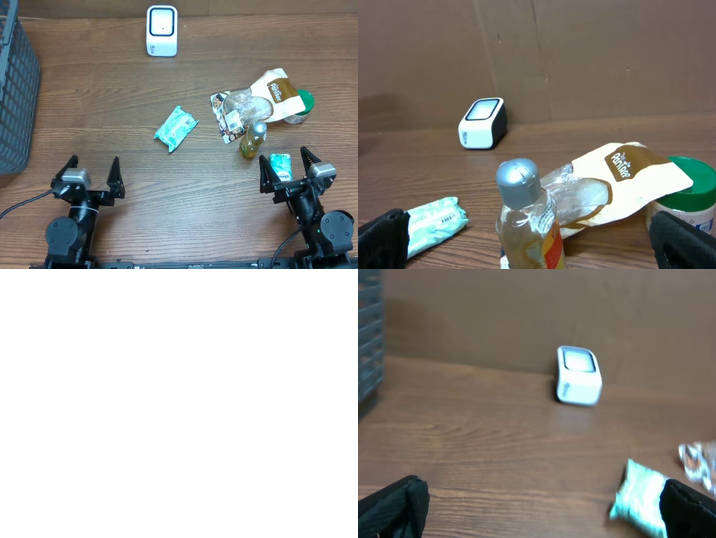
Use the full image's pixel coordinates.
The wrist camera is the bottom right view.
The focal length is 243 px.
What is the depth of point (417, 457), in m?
0.318
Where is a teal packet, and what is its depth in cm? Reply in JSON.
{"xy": [639, 498], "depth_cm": 28.3}
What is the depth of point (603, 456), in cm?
38.5
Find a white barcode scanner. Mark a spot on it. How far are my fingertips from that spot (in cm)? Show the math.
Where the fingertips would meet: at (540, 489), depth ≈ 9.5 cm
White barcode scanner: at (578, 376), depth ≈ 49.4 cm
Forward = object depth − fingertip depth = 49.4 − 9.5 = 39.9 cm
Right of the fingertips ≈ 7.4 cm
Down from the fingertips ≈ -9.0 cm
Straight-line distance = √(forward² + right² + down²) = √(39.9² + 7.4² + (-9.0)²) = 41.6 cm
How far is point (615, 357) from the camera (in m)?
0.633
